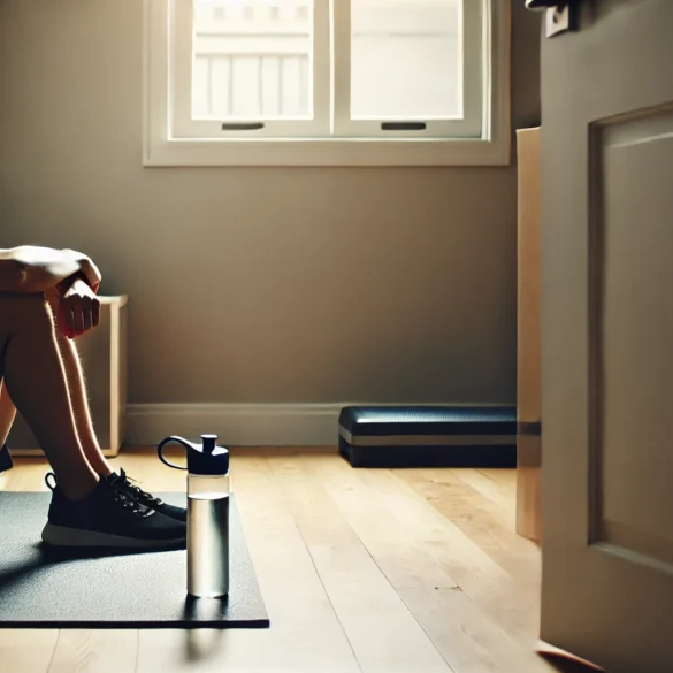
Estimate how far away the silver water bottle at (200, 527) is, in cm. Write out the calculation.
Edge pixels: (201, 434), (206, 597)
Actual size ≈ 26.5 cm
Apparent size = √((206 - 201)² + (597 - 434)²) = 163 px
Focal length ≈ 1040 px
Distance from the camera = focal length × actual size / apparent size = 1040 × 26.5 / 163 = 169.1 cm
